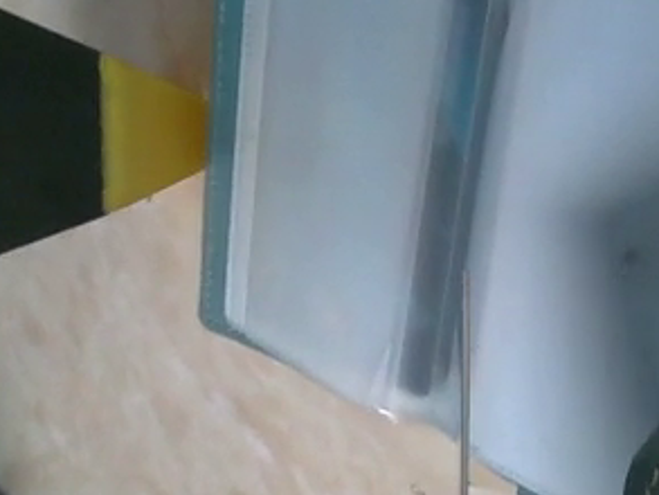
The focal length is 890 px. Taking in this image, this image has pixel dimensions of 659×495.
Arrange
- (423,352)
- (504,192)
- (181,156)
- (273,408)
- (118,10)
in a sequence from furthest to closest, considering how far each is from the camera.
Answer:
(118,10) → (273,408) → (181,156) → (423,352) → (504,192)

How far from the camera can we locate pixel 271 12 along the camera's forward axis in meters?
0.199

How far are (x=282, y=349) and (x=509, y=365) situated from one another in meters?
0.067

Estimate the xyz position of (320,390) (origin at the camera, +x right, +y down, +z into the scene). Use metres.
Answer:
(-0.002, 0.038, 0.234)

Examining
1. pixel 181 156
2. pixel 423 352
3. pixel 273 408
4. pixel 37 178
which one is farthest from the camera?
pixel 273 408

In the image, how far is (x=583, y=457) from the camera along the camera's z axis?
154mm

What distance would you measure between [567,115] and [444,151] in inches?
1.10

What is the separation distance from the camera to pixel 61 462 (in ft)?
1.283

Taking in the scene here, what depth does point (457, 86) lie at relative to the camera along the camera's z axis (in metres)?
0.166

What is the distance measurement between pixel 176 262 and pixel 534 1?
0.542ft

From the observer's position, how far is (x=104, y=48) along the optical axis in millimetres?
306

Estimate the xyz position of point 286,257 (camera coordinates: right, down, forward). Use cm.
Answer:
(-0.9, 0.2, 20.8)

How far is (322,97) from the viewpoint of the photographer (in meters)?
0.190

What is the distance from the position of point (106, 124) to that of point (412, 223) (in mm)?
80

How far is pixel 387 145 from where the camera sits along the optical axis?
17.8cm

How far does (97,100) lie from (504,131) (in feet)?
0.326

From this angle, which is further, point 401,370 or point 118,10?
point 118,10

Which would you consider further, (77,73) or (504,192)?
(77,73)

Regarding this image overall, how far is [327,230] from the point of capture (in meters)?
0.196

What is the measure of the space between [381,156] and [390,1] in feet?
0.098

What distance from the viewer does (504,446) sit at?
0.169m

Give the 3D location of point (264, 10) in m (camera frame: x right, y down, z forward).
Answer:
(-0.014, -0.052, 0.201)
